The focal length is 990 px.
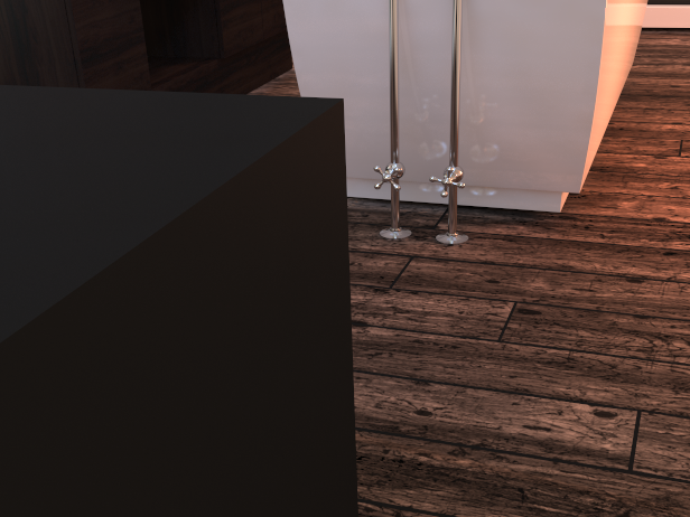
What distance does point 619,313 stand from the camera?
223 cm

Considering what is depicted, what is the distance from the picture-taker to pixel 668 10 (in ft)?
17.5

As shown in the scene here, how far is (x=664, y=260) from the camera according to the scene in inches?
98.8

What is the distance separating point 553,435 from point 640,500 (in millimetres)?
219

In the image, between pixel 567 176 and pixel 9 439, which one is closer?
pixel 9 439

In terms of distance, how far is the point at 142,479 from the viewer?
59cm

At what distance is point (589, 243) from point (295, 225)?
6.46 ft

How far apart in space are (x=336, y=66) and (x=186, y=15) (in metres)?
1.62

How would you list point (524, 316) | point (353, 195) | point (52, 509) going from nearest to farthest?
point (52, 509) < point (524, 316) < point (353, 195)

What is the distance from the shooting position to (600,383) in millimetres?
1949

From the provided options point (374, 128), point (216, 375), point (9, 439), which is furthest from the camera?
point (374, 128)

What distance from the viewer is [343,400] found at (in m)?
0.96

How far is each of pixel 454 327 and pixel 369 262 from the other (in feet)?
1.41

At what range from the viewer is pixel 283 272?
2.52 ft

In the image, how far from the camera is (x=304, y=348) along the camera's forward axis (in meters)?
0.83

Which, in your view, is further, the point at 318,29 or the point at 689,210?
the point at 689,210

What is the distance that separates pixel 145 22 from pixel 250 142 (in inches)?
142

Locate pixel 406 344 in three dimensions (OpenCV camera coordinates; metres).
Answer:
(0.13, 0.18, 2.13)

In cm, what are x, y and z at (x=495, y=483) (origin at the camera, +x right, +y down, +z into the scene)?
(25, 38, 165)

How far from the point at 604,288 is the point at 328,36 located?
3.13 feet

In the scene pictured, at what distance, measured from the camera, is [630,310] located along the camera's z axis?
225 centimetres

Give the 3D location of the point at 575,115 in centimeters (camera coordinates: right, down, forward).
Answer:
(58, -36, 255)

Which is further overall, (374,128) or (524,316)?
(374,128)
